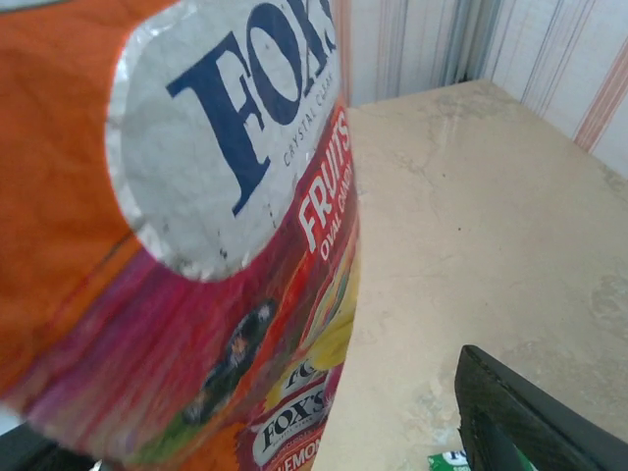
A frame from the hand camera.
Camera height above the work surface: 15 inches
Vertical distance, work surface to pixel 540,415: 12 inches
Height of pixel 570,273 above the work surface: 0 inches
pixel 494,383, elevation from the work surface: 11 inches
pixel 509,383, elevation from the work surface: 12 inches
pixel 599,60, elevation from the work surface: 5 inches
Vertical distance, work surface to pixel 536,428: 12 inches
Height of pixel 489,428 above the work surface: 11 inches
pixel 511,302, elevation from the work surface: 0 inches
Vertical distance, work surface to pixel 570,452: 12 inches
